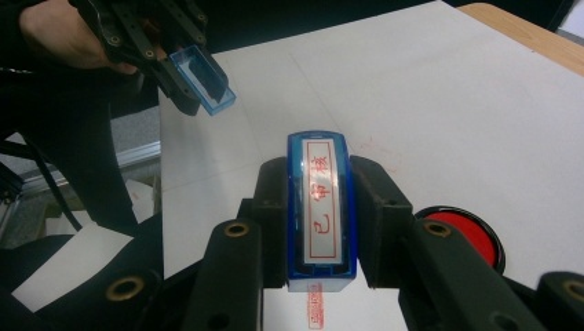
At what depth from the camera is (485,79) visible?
1.214 feet

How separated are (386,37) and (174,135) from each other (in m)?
0.34

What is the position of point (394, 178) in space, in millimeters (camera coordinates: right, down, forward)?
(98, 13, 285)

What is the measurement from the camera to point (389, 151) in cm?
30.8

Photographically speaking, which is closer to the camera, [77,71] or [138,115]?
[77,71]

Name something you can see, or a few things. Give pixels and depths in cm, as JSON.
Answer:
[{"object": "blue stamp", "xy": [320, 200], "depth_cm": 8.6}, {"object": "cap", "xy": [203, 77], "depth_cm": 22.2}]

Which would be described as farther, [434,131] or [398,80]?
[398,80]

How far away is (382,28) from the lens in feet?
1.57

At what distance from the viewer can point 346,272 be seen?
8.1cm

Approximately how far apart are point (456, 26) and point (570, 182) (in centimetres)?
30.1

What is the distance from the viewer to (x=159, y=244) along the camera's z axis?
0.977 ft

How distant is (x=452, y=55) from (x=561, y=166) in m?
0.20

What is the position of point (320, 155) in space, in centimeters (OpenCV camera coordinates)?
(0.9, -0.3, 9.2)

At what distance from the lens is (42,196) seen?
127.7cm

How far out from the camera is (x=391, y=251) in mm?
76

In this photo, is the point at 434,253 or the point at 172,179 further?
the point at 172,179

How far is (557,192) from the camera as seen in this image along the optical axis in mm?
258

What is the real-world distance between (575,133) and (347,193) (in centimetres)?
34.5
